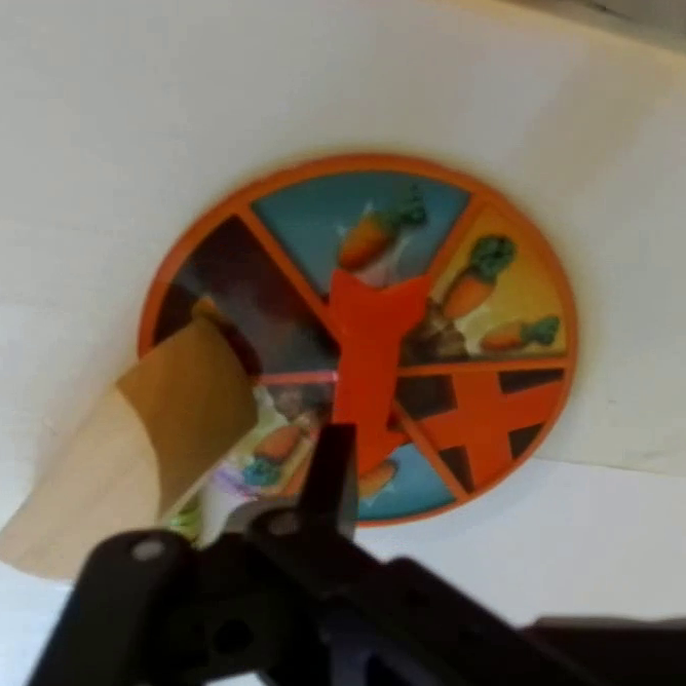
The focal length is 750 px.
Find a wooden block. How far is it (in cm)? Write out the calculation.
Pixel: (193, 411)
Edge pixels: (34, 575), (233, 349)
Size in the image = sqrt((233 - 34)^2 + (575 - 349)^2) = 301 px
True size: about 6.3 cm
Depth = focal length * true size / size in the image = 750 * 6.3 / 301 = 15.7 cm
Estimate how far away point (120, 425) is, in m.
0.147
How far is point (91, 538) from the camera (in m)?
0.156
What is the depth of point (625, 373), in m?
0.185
